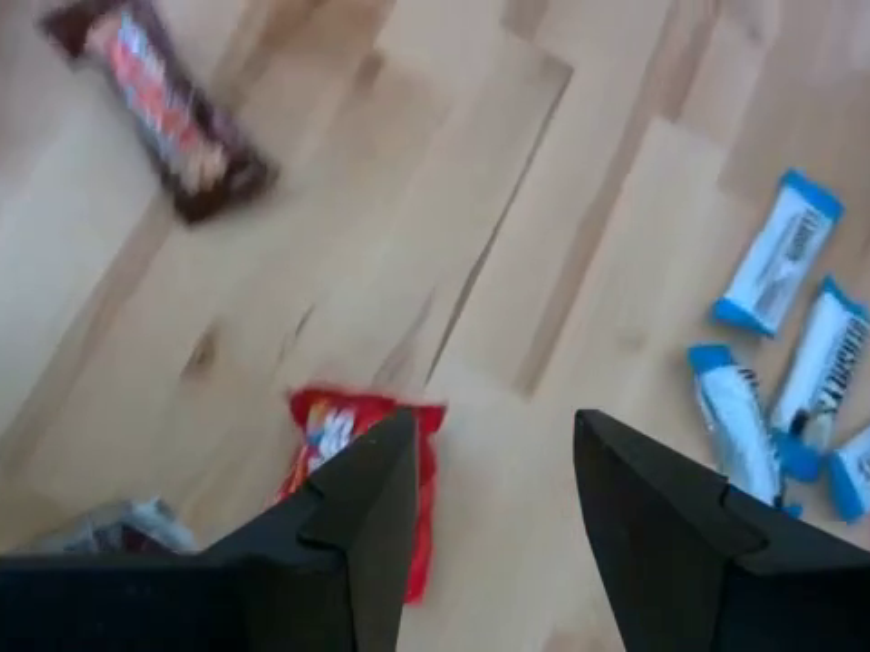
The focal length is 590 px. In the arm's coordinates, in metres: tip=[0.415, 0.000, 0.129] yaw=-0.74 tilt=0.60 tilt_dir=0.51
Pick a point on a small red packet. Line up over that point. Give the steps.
Small red packet: at (338, 413)
Spot straight below the gripper: (403, 447)
Offset right in the image ~ -0.026 m
Offset up in the image ~ 0.013 m
Image right, in the arm's axes = (cos(yaw), sin(yaw)) = (cos(-0.74), sin(-0.74)) = (0.738, -0.674)
Image up, in the arm's axes = (-sin(yaw), cos(yaw)) = (0.674, 0.738)
Move = offset right * image right + offset up * image up = -0.026 * (0.738, -0.674) + 0.013 * (0.674, 0.738) = (-0.010, 0.027) m
New position = tip + move = (0.415, 0.000) + (-0.010, 0.027) = (0.405, 0.027) m
Length of the move = sqrt((-0.010)**2 + 0.027**2) = 0.029 m
Already lined up (within 0.02 m)? 0.029 >= 0.02, so no
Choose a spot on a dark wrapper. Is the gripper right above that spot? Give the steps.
Dark wrapper: at (212, 165)
Spot straight below the gripper: (403, 447)
Offset right in the image ~ -0.077 m
Offset up in the image ~ 0.103 m
Image right, in the arm's axes = (cos(yaw), sin(yaw)) = (cos(-0.74), sin(-0.74)) = (0.738, -0.674)
Image up, in the arm's axes = (-sin(yaw), cos(yaw)) = (0.674, 0.738)
Move = offset right * image right + offset up * image up = -0.077 * (0.738, -0.674) + 0.103 * (0.674, 0.738) = (0.013, 0.128) m
New position = tip + move = (0.415, 0.000) + (0.013, 0.128) = (0.428, 0.128) m
Length of the move = sqrt(0.013**2 + 0.128**2) = 0.129 m
Lined up (within 0.02 m)? 0.129 >= 0.02, so no
